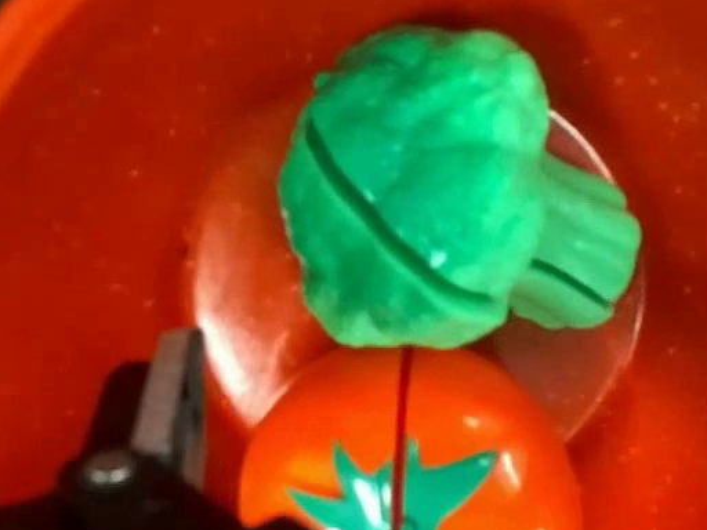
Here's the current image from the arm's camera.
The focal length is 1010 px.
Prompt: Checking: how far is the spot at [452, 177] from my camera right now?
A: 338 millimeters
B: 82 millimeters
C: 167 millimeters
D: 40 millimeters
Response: C

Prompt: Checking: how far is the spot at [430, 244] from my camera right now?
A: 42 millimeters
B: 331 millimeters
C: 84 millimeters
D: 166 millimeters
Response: D

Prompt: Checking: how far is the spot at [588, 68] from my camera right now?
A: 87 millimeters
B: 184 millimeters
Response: B

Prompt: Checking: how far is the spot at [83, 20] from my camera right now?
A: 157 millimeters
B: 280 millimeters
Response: A

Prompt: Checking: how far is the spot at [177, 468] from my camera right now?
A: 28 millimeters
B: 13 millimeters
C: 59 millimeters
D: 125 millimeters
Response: D

